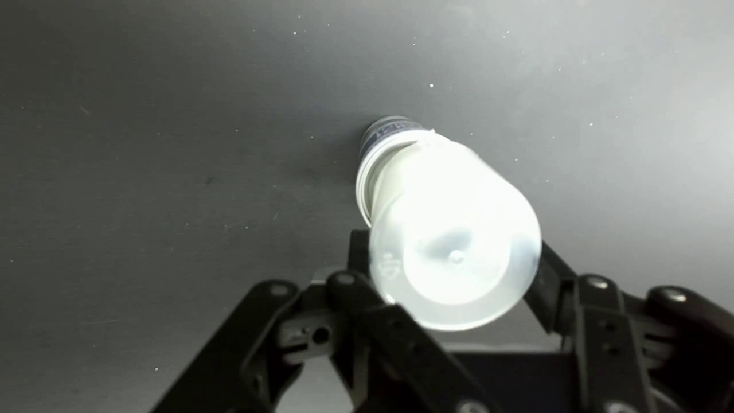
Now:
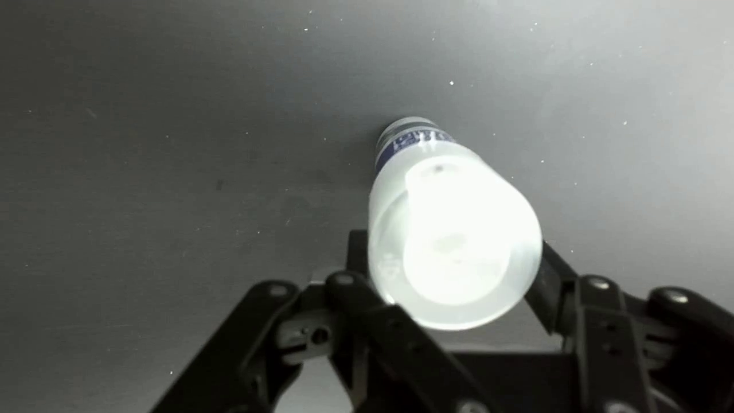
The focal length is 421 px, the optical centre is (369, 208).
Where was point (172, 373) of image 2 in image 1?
[157, 369]
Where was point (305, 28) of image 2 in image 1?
[294, 32]
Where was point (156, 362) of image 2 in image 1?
[141, 359]
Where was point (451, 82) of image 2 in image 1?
[430, 85]
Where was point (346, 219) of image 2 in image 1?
[332, 215]
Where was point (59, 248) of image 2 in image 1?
[46, 244]
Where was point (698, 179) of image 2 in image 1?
[659, 177]
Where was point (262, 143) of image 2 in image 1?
[251, 141]
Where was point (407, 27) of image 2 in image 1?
[390, 32]
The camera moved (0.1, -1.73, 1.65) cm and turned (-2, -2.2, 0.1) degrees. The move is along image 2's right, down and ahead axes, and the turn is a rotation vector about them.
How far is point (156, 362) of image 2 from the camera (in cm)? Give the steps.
In image 1: (141, 359)
Lens distortion: small
Without the rotation = (141, 359) rotated by (2, 2.2, -0.1) degrees = (164, 340)
Disparity in y = 340 - 362 = -22 px
Pixels from centre = 340 - 208 = 132 px
Depth = (focal length × move down - pixels from centre × move ahead) / disparity = (421 × (-1.73) - 132 × 1.65) / (-22) = (-728.33 - 217.8) / (-22) = -946.13 / (-22) = 43.0 cm
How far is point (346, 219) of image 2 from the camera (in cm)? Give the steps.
In image 1: (332, 215)
Lens distortion: small
Without the rotation = (332, 215) rotated by (2, 2.2, -0.1) degrees = (348, 200)
Disparity in y = 200 - 219 = -19 px
Pixels from centre = 200 - 208 = -8 px
Depth = (focal length × move down - pixels from centre × move ahead) / disparity = (421 × (-1.73) - (-8) × 1.65) / (-19) = (-728.33 - (-13.2)) / (-19) = -715.13 / (-19) = 37.6 cm
